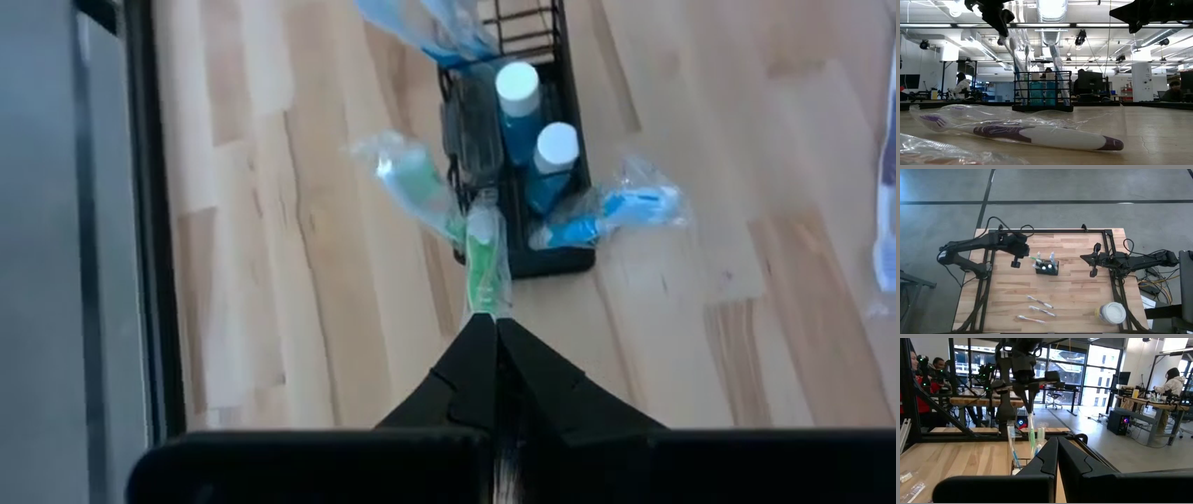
(1) Give the depth of pixel (x=631, y=369) relative to the camera. Measure in centimeters. No need to be exact.
Solution: approx. 34cm
(2) is pixel (x=235, y=84) nearer to camera compared to pixel (x=764, y=216)
(yes/no)
Solution: no
(3) Please verify whether the lens is less than 50cm from pixel (x=310, y=293). (yes/no)
Solution: yes
(4) please estimate depth for pixel (x=829, y=89)
Measure in centimeters. No need to be exact.
Solution: approx. 34cm
(5) Depth of pixel (x=207, y=113) from the viewer, in centimeters? No need to be exact.
Solution: approx. 48cm
